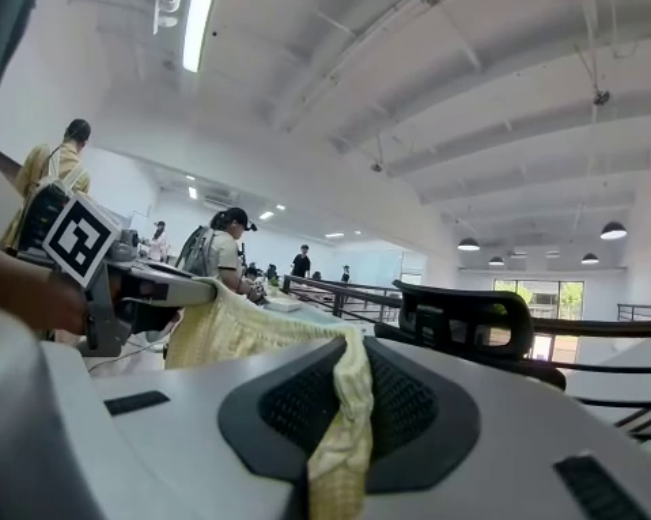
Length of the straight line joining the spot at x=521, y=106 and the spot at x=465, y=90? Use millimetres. 1141 mm
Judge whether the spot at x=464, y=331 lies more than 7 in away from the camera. yes
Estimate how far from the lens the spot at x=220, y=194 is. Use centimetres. 722.5 cm
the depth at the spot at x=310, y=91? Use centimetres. 227.6 cm
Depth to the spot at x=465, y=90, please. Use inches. 67.0 in
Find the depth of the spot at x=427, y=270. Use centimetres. 617.4 cm
